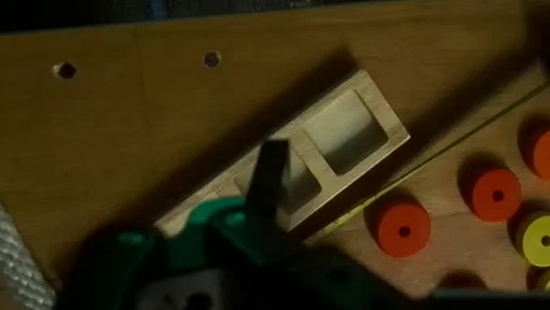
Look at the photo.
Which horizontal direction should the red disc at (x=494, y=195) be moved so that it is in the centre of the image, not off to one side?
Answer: left
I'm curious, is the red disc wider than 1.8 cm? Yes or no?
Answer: Yes
